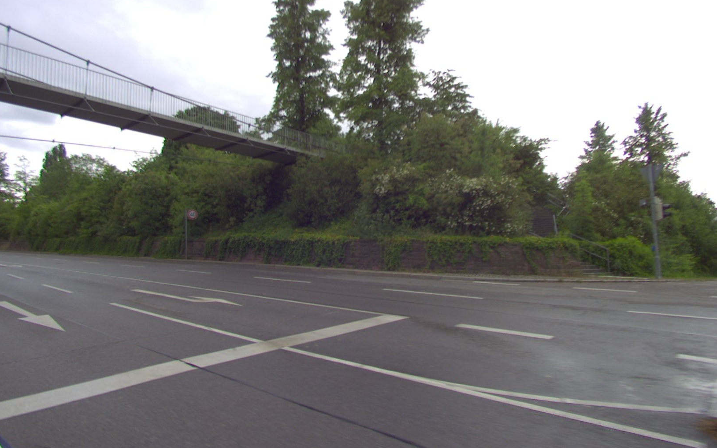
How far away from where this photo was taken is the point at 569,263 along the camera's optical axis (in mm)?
16507

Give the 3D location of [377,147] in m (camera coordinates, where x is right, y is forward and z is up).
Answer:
(1.07, 24.49, 4.10)

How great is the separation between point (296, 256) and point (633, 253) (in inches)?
586

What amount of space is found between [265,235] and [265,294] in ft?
39.0

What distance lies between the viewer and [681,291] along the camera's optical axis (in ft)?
38.4

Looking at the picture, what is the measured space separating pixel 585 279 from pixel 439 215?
228 inches

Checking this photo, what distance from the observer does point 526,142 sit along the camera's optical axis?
2646 cm

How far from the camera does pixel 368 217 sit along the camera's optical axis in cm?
1889

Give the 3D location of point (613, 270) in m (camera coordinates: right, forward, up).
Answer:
(10.85, 19.00, -1.93)

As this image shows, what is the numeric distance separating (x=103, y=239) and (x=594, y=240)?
35.0 m

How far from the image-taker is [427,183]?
19.5 m

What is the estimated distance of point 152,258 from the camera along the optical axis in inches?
1176

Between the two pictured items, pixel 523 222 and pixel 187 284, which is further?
pixel 523 222

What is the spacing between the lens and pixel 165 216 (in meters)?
31.4

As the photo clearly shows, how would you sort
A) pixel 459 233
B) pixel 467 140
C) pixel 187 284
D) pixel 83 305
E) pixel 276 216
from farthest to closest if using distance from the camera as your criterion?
1. pixel 276 216
2. pixel 467 140
3. pixel 459 233
4. pixel 187 284
5. pixel 83 305

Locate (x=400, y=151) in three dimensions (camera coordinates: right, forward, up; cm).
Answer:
(238, 2510, 401)

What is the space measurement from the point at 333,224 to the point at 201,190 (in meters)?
12.6

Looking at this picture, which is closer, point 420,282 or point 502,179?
point 420,282

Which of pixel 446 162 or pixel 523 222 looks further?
pixel 446 162

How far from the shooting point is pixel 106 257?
1351 inches

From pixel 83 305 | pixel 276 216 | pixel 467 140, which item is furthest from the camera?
pixel 276 216

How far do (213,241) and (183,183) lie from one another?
361 inches

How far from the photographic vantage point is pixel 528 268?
1624cm
